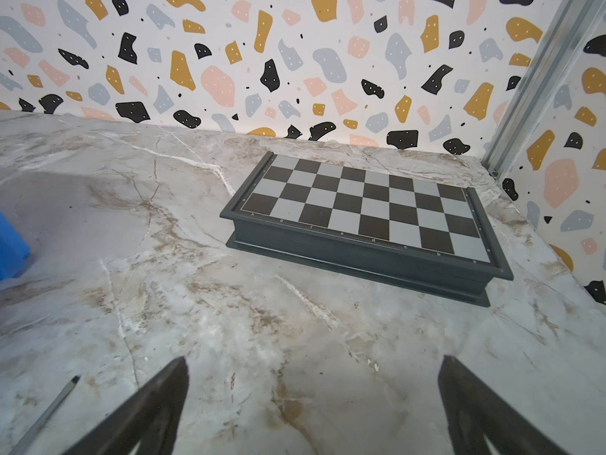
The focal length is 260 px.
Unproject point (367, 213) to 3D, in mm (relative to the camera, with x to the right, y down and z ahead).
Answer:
(63, -13, 244)

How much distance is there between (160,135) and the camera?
42.1cm

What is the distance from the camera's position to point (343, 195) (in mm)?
263

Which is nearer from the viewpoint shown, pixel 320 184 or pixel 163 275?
pixel 163 275

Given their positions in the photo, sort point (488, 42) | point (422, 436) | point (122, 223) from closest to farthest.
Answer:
1. point (422, 436)
2. point (122, 223)
3. point (488, 42)

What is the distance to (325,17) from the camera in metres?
0.367

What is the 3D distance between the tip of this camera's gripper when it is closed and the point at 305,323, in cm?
10.9

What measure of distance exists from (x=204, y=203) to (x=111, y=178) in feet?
0.431

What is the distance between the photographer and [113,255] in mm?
243

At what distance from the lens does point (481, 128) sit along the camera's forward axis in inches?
17.04

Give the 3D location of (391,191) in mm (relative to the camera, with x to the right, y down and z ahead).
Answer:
(96, -36, 271)

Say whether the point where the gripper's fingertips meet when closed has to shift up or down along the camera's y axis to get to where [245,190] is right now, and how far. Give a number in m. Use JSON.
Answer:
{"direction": "up", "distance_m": 0.084}

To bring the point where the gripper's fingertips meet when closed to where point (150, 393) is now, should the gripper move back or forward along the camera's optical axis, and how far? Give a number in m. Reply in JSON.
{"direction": "back", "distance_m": 0.018}

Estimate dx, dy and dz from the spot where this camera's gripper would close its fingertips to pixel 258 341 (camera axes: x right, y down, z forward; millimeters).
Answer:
(-36, 29, 96)

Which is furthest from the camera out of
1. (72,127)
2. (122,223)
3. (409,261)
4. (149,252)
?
(72,127)

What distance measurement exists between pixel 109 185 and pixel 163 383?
0.320 meters

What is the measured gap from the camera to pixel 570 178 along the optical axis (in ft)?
1.074

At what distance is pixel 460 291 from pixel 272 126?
39.2 cm

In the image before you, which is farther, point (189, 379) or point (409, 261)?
point (409, 261)

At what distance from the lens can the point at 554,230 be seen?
0.344m

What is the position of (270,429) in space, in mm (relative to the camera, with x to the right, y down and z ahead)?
(-19, 112, 154)

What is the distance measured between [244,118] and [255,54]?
0.101m

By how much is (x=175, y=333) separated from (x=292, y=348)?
0.284ft

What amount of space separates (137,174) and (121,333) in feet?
0.711

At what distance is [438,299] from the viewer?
221mm

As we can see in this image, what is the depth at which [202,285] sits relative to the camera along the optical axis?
0.224 meters
